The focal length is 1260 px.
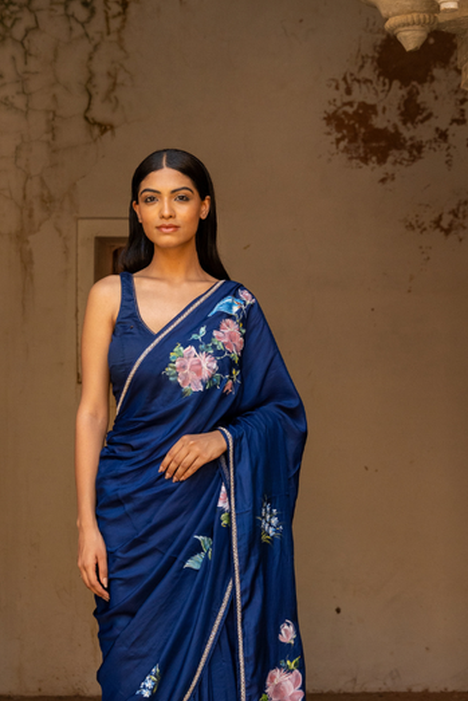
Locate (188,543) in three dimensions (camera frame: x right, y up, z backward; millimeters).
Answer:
(-111, -465, -3073)

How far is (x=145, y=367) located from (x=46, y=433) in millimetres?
2594

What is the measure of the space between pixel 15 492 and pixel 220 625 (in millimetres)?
2704

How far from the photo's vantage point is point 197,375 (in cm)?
311

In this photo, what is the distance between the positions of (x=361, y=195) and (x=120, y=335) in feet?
9.38

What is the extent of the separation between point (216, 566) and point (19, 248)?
287 cm

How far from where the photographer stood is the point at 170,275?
10.6 feet

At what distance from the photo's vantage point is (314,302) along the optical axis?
574 centimetres

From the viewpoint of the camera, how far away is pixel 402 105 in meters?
5.78

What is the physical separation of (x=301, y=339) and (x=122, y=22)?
1.65 meters

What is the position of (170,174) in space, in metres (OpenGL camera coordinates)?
(-0.16, 0.44, -3.16)

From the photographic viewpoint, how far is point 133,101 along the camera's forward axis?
18.4ft

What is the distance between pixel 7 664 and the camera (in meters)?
5.61

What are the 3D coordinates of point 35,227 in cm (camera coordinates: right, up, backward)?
(-89, 55, -561)

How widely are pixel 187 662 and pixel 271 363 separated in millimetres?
776

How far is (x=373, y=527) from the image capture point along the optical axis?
19.0 feet

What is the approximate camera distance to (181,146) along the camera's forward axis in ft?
18.4

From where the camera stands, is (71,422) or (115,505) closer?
(115,505)

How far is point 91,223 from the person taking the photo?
5601 mm

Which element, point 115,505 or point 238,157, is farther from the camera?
point 238,157
